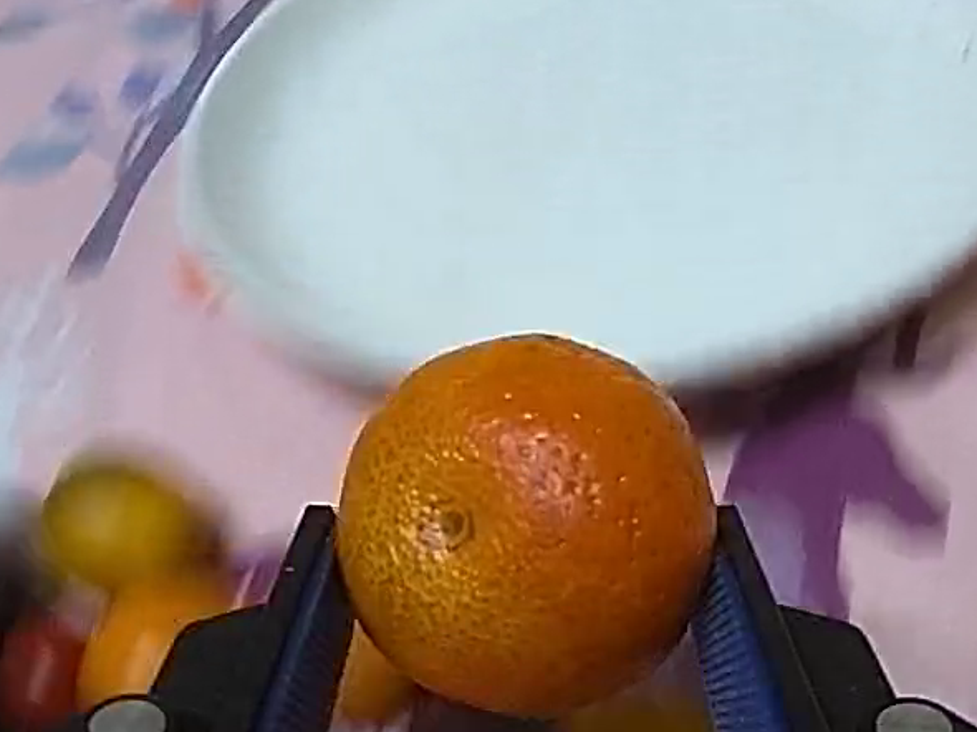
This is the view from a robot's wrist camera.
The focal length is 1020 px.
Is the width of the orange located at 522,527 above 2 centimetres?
yes
